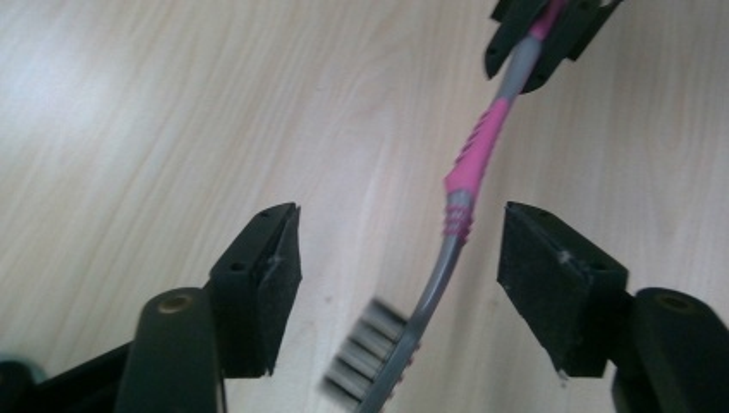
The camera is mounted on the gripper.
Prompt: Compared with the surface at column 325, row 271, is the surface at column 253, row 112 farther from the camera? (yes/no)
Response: Yes

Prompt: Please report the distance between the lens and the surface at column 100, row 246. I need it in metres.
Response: 0.216

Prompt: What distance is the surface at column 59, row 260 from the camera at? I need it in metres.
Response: 0.215

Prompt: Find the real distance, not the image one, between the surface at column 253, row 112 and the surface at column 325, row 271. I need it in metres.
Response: 0.110

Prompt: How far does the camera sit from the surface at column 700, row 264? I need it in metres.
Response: 0.192

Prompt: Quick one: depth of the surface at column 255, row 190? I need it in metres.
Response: 0.219

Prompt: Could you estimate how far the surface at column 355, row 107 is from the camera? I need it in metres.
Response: 0.231

